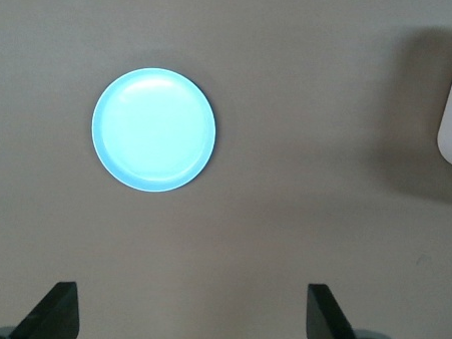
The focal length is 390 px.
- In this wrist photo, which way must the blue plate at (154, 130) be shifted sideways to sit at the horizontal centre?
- right
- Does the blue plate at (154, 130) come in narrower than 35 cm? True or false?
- true
